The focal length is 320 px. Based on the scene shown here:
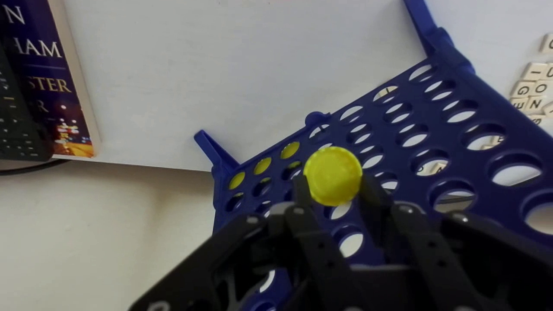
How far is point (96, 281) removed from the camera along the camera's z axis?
337 mm

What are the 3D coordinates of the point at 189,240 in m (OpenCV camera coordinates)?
(-0.111, 0.102, 0.392)

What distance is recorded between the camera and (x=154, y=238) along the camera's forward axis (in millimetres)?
382

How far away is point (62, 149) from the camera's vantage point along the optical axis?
14.12 inches

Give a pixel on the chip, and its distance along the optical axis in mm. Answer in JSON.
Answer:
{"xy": [332, 173], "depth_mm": 168}

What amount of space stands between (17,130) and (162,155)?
0.140 m

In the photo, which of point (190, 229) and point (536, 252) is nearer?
point (536, 252)

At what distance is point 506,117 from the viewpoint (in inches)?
7.48

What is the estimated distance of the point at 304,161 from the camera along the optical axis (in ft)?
0.913

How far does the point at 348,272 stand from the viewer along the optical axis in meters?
0.085

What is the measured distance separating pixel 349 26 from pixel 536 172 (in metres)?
0.204

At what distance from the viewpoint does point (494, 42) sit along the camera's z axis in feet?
1.051

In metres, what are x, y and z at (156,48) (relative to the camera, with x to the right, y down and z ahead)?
(-0.120, -0.108, 0.312)

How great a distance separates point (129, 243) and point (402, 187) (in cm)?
31.5

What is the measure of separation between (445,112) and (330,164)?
0.352ft

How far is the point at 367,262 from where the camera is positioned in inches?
7.32

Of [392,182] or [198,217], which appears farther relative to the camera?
[198,217]

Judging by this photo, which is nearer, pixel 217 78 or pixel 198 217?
pixel 217 78
